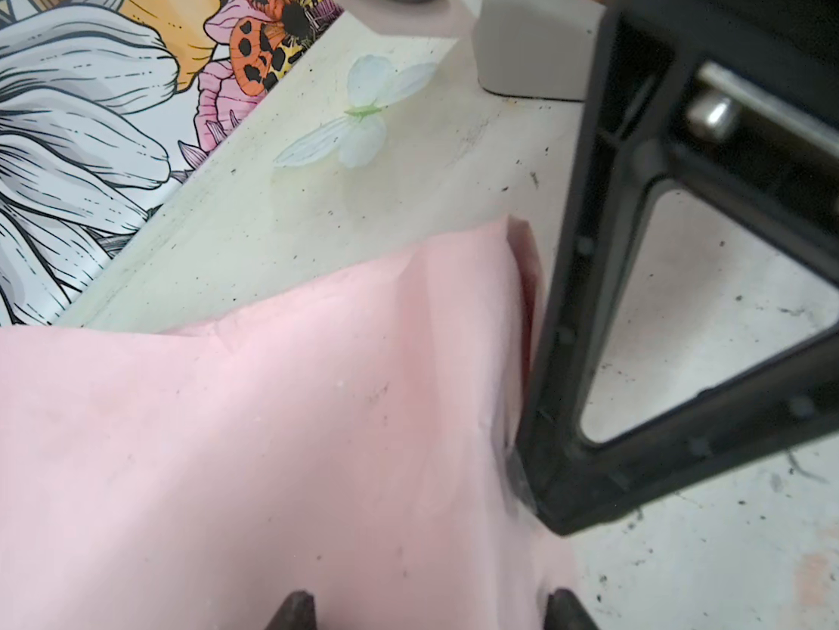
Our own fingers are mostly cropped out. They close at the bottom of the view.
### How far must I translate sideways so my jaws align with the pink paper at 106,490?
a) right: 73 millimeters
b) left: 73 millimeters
b

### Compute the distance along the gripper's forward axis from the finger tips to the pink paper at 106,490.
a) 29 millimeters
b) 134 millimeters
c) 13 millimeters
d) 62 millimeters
a

